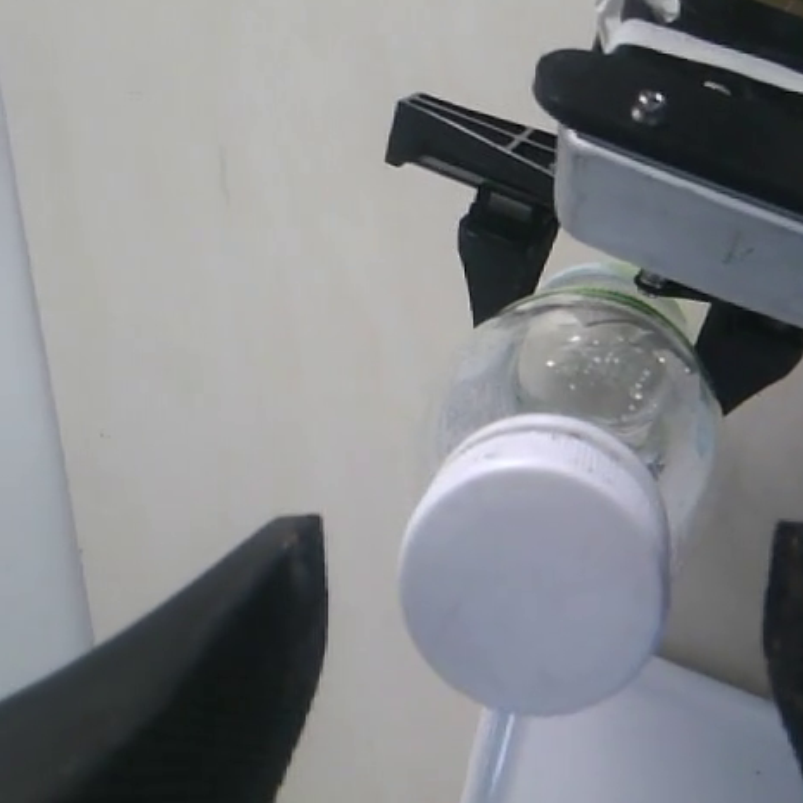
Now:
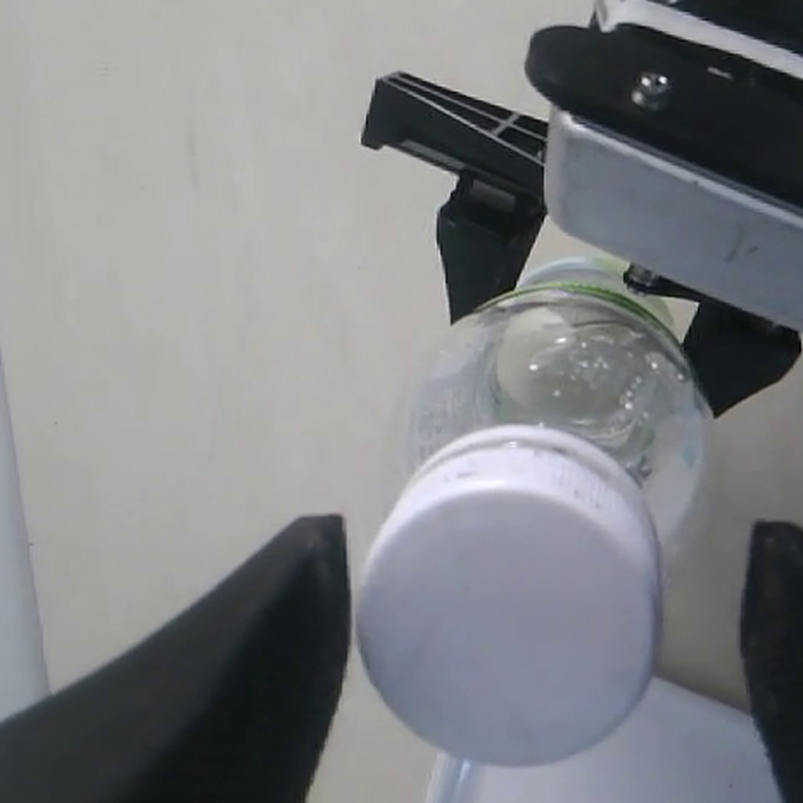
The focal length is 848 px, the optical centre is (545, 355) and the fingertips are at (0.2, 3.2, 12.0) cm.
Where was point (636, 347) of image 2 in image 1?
[645, 344]
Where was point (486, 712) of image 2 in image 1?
[514, 664]
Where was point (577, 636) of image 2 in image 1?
[593, 596]
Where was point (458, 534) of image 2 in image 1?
[485, 508]
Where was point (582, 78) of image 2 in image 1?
[585, 98]
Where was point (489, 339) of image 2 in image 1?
[511, 340]
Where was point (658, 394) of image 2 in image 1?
[667, 387]
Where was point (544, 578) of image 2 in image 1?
[564, 545]
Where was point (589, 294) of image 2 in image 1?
[603, 297]
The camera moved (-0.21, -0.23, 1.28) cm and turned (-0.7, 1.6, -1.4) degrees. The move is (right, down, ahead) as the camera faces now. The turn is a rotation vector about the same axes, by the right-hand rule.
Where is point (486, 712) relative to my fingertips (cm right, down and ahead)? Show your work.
Match in image 1: (514, 664)
Lens distortion: small
Corrected for the turn = (514, 664) rotated by (0.7, -1.6, 1.4) degrees = (483, 652)
Parallax in y = 652 - 712 = -60 px
Pixels from centre = 652 - 355 = 297 px
Depth = (focal length * move down - pixels from centre * move ahead) / parallax = (848 * (-0.23) - 297 * 1.28) / (-60) = (-195.04 - 380.16) / (-60) = -575.2 / (-60) = 9.6 cm
Right of the camera = (x - centre x) * depth / focal length = (486 - 545) * 9.6 / 848 = -0.7 cm
Down from the camera = (y - centre y) * depth / focal length = (712 - 355) * 9.6 / 848 = 4.0 cm
From the fingertips = (right, down, depth) - fingertips = (-0.7, 4.0, 9.6) - (0.2, 3.2, 12.0) = (-0.9, 0.8, -2.4) cm
Between the fingers? maybe
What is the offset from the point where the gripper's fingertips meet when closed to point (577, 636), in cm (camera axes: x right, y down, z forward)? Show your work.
Match in image 1: (593, 596)
Lens distortion: small
Corrected for the turn = (593, 596) rotated by (0.7, -1.6, 1.4) degrees = (563, 585)
Parallax in y = 585 - 636 = -51 px
Pixels from centre = 585 - 355 = 230 px
Depth = (focal length * move down - pixels from centre * move ahead) / parallax = (848 * (-0.23) - 230 * 1.28) / (-51) = (-195.04 - 294.4) / (-51) = -489.44 / (-51) = 9.6 cm
Right of the camera = (x - centre x) * depth / focal length = (577 - 545) * 9.6 / 848 = 0.4 cm
Down from the camera = (y - centre y) * depth / focal length = (636 - 355) * 9.6 / 848 = 3.2 cm
From the fingertips = (right, down, depth) - fingertips = (0.4, 3.2, 9.6) - (0.2, 3.2, 12.0) = (0.2, 0.0, -2.4) cm
Between the fingers? yes
